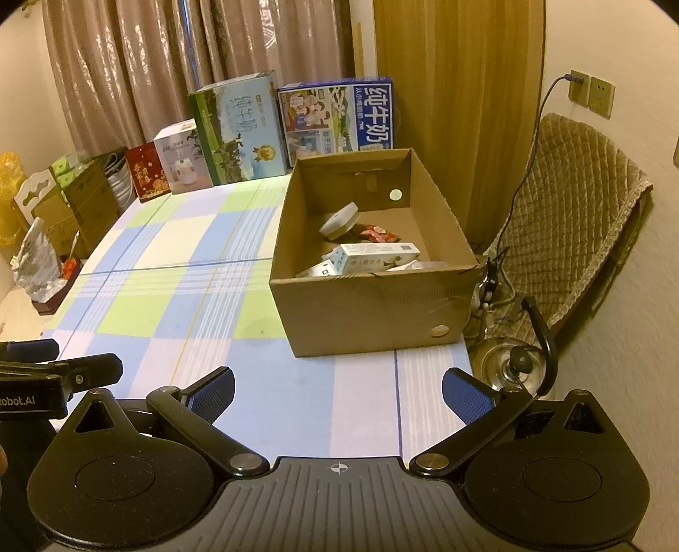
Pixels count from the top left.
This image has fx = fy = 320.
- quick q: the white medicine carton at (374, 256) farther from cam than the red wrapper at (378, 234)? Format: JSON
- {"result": false}
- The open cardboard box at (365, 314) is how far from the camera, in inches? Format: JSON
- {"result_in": 13.2}
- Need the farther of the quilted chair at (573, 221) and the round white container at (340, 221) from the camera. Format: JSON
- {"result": "quilted chair"}
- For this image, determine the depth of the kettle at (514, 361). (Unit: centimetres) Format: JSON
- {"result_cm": 46.2}
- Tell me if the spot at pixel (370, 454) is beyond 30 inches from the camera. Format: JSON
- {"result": false}
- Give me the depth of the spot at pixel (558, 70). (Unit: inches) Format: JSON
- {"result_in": 21.5}
